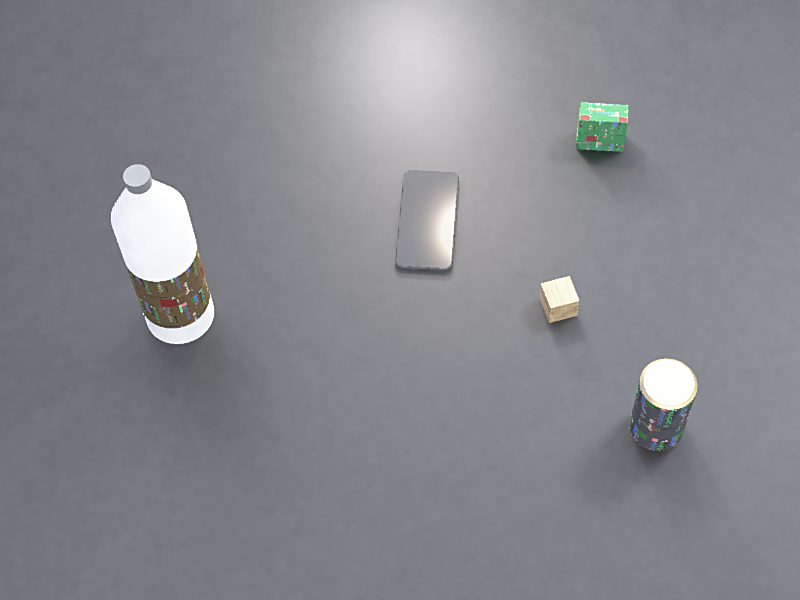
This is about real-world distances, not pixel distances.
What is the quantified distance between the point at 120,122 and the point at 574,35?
658 mm

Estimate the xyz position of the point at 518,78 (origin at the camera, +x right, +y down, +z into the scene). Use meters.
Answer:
(0.168, -0.313, 2.095)

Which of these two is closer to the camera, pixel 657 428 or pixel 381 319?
pixel 657 428

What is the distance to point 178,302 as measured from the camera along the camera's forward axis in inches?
71.24

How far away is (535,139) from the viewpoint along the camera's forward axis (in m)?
2.04

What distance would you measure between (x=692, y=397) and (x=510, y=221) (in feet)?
1.30

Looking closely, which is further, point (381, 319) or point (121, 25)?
point (121, 25)

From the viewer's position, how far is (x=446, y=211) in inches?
77.75

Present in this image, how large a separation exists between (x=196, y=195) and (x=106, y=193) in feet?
0.41

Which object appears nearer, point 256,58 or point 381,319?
point 381,319

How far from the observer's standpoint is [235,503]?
1.78 meters

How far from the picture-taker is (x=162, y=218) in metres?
1.68

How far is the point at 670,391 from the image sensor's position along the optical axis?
170.5cm

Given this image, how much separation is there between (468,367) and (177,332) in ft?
1.21

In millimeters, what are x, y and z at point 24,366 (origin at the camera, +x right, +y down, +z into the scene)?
(-477, 85, 1884)

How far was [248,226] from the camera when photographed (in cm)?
198.1

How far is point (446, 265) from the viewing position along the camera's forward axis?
1.93m
